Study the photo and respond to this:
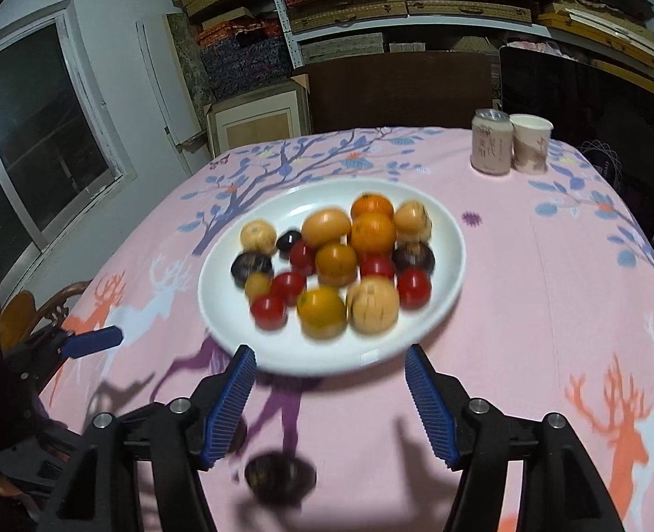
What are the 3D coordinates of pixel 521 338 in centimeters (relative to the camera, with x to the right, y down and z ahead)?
(15.6, 5.7, 18.5)

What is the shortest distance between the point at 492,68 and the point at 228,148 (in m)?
1.384

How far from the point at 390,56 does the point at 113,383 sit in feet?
4.474

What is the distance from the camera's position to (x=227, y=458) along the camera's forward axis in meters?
0.170

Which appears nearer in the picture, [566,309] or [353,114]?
[566,309]

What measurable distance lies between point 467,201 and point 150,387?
423 mm

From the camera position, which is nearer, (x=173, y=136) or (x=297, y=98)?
(x=297, y=98)

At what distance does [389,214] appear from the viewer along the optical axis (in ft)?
0.930

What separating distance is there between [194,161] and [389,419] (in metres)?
1.700

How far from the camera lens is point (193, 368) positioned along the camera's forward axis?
0.776 ft

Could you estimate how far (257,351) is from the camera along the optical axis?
0.211 meters

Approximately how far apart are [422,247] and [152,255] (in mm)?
385

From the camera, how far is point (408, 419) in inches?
6.63

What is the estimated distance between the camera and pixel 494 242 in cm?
26.8

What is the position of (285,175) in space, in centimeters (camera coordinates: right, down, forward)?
(-7.3, -16.0, 48.5)

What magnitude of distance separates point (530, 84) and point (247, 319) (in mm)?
1237

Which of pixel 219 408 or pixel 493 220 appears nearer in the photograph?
pixel 219 408

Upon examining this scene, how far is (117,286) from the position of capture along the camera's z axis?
356 millimetres

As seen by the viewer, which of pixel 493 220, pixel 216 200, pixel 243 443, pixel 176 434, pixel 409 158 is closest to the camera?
pixel 176 434

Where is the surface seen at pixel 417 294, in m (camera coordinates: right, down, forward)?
(0.069, 0.021, 0.210)

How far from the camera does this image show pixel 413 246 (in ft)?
0.807

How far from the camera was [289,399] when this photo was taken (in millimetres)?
199

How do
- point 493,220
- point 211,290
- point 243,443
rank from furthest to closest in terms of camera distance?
point 493,220
point 211,290
point 243,443
